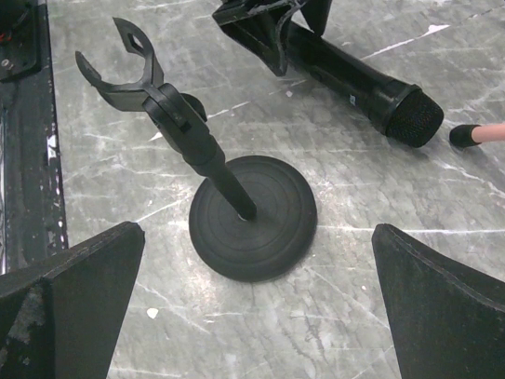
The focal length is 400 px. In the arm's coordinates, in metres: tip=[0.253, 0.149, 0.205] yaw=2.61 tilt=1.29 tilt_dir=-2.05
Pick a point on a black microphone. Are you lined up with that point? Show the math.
Black microphone: at (403, 114)
Where the gripper would land if it went straight down: (309, 302)
Error right in the picture ≈ 0.087 m
Error up in the picture ≈ 0.142 m
Picture right, in the arm's axes = (cos(yaw), sin(yaw)) = (cos(2.61), sin(2.61)) = (-0.862, 0.507)
Picture up, in the arm's axes = (-sin(yaw), cos(yaw)) = (-0.507, -0.862)
Move = error right × picture right + error up × picture up = 0.087 × (-0.862, 0.507) + 0.142 × (-0.507, -0.862) = (-0.147, -0.078) m
Goal = tip + move = (0.253, 0.149) + (-0.147, -0.078) = (0.106, 0.071) m
Distance to move = √((-0.147)² + (-0.078)²) = 0.166 m
Lined up (within 0.02 m)? 0.166 ≥ 0.02, so no
